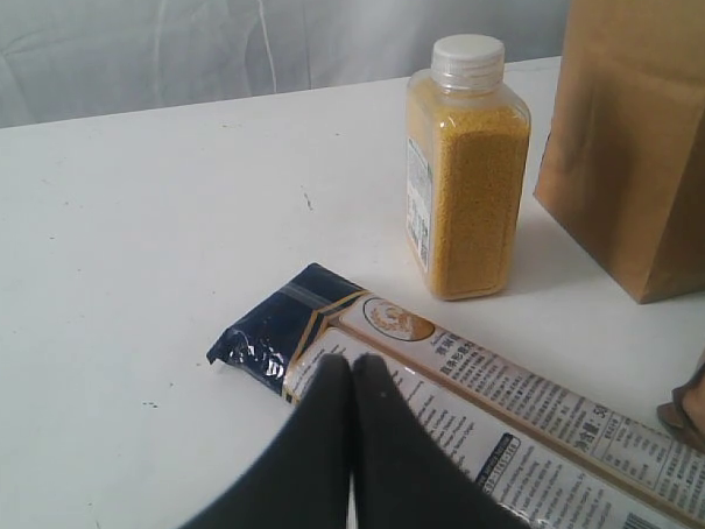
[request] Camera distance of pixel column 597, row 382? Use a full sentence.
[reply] Along the camera's viewing axis, pixel column 597, row 382 is 323 millimeters out.
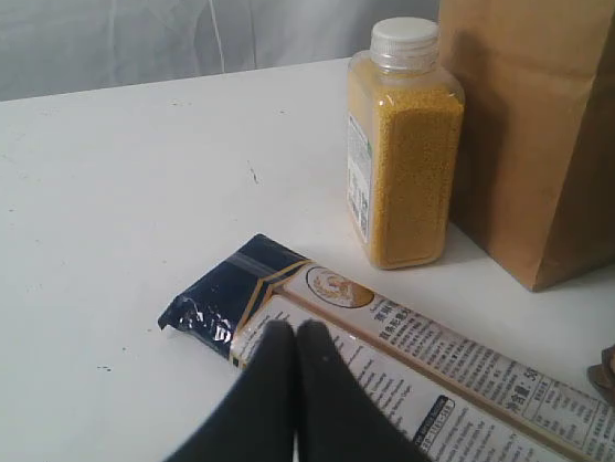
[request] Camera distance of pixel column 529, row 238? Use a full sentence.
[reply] Along the camera's viewing axis, pixel column 529, row 238 is 342 millimeters out.
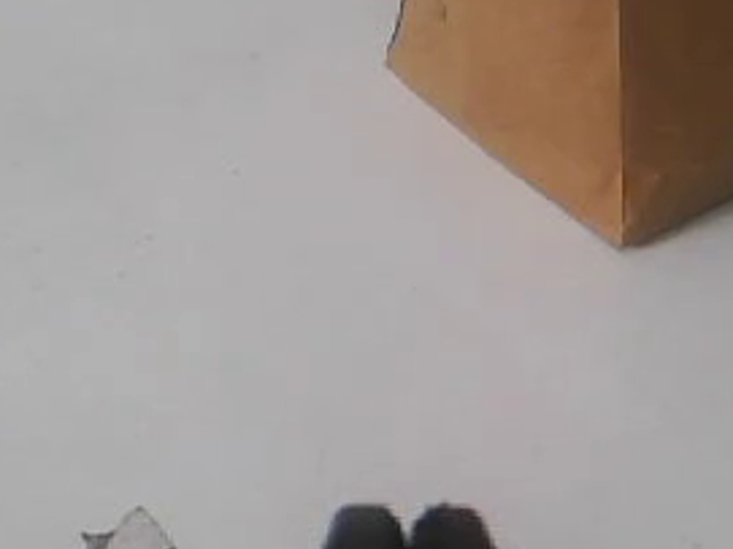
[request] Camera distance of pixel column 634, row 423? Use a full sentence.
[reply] Along the camera's viewing axis, pixel column 634, row 423 is 342 millimeters out.
